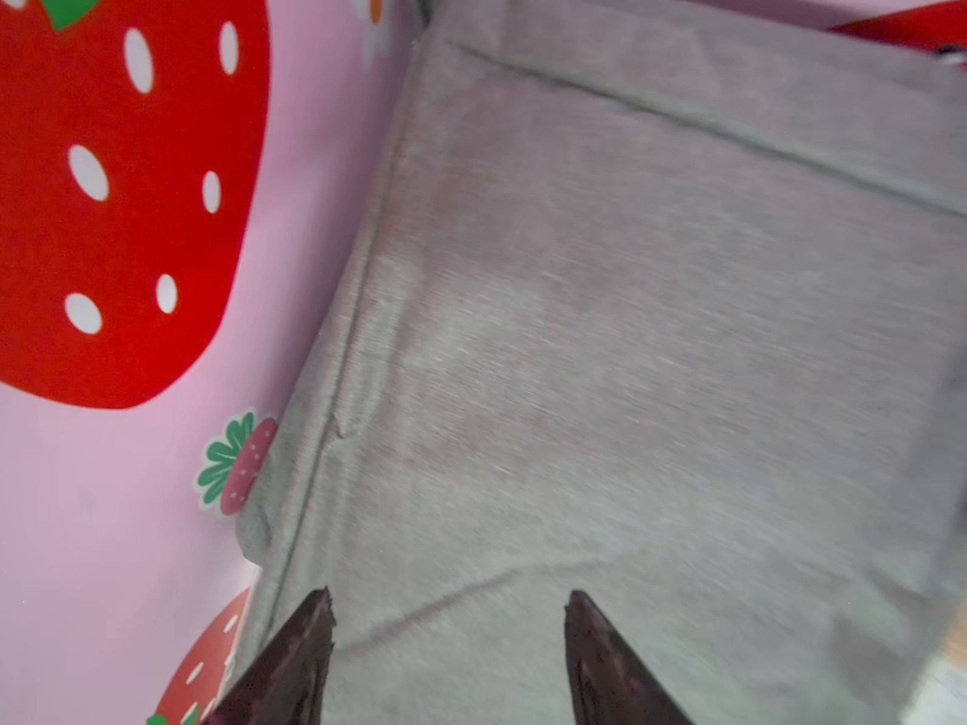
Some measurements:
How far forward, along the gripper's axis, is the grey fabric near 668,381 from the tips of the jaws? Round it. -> 9 cm
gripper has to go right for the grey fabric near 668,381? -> Yes
